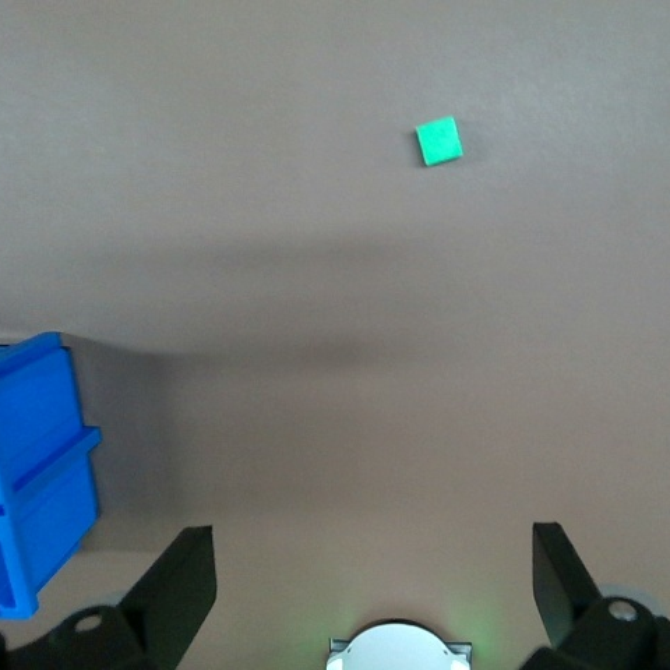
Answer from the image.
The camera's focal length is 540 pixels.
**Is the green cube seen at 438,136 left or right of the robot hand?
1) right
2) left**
1) right

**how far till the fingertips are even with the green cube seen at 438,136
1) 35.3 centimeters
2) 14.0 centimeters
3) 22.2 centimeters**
1) 35.3 centimeters

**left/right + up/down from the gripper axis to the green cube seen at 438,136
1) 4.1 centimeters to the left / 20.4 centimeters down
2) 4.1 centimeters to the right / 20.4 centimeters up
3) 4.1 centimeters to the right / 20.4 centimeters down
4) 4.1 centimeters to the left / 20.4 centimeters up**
2) 4.1 centimeters to the right / 20.4 centimeters up

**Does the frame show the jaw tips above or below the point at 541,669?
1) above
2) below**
1) above

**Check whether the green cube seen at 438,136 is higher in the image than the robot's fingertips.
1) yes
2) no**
1) yes

